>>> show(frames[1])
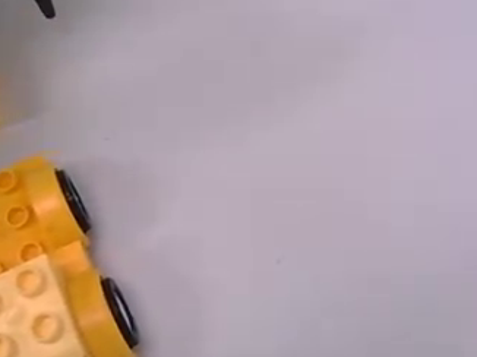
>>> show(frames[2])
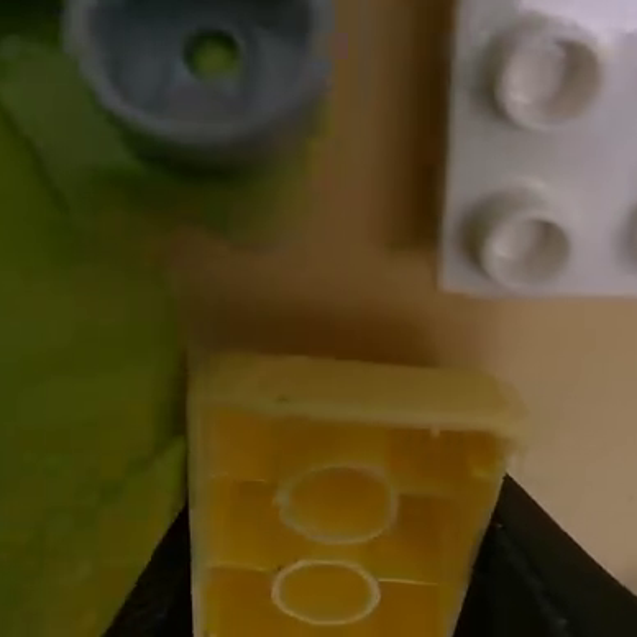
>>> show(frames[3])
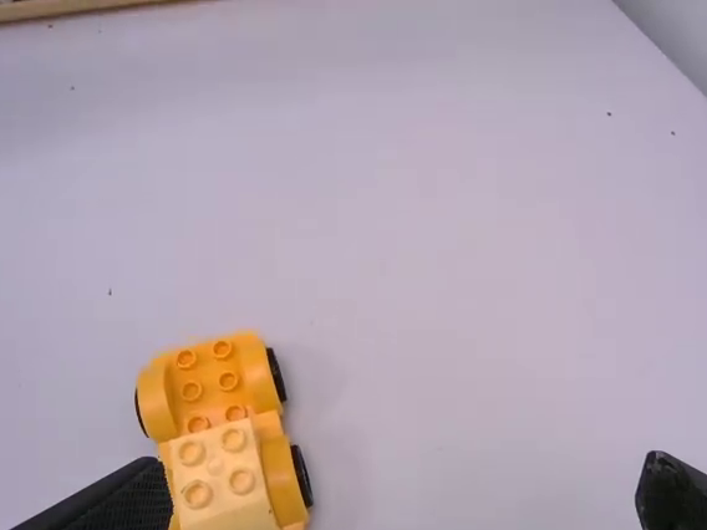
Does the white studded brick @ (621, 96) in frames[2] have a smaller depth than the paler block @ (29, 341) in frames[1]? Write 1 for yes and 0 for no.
1
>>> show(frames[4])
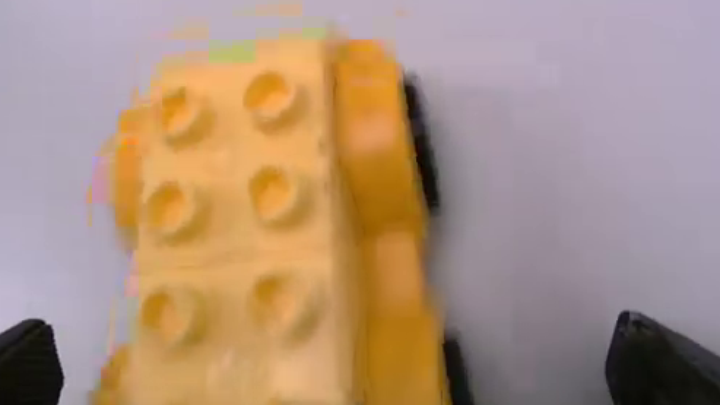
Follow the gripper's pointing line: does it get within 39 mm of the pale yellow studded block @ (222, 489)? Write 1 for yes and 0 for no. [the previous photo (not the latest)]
0
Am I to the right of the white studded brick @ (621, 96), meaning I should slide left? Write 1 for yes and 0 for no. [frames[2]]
0
